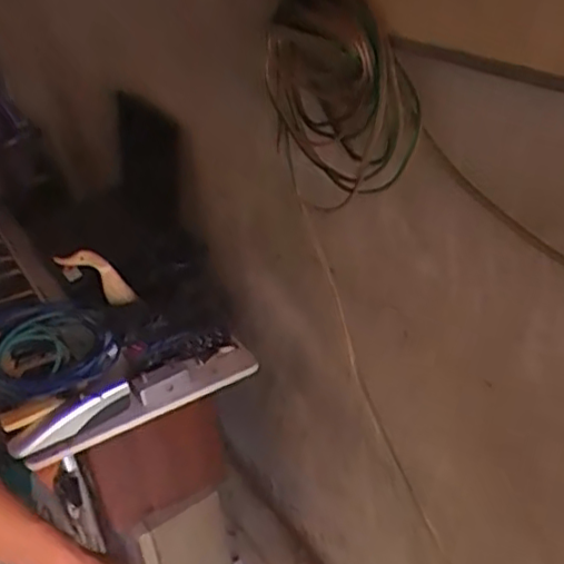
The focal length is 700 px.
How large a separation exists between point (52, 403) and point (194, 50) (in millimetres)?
610

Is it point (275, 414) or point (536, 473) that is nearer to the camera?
point (536, 473)

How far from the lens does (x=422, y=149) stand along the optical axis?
692 millimetres

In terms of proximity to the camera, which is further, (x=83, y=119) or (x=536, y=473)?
(x=83, y=119)

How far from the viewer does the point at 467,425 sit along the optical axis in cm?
86.1

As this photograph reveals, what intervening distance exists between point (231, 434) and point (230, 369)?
1.744ft

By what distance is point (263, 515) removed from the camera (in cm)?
164.9

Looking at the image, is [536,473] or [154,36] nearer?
[536,473]

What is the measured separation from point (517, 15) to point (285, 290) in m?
0.665

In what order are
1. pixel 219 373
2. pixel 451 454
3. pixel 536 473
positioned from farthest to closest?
pixel 219 373, pixel 451 454, pixel 536 473

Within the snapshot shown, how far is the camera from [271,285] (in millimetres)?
1195

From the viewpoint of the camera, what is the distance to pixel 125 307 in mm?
1212

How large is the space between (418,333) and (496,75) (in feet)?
1.223

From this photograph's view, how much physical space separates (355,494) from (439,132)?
2.394 feet

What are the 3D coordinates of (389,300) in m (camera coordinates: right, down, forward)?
(0.135, 0.024, 0.874)

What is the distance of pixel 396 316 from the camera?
0.879m

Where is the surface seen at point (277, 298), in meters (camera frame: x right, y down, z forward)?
(-0.007, 0.028, 1.184)

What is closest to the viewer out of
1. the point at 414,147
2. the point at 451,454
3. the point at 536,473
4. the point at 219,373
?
the point at 414,147

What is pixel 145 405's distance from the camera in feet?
3.699

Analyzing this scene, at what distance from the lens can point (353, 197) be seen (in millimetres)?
819

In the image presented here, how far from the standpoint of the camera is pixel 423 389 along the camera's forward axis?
90.3cm

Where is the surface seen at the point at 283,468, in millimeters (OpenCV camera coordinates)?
(3, 398, 1498)

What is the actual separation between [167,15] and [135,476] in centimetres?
81.5
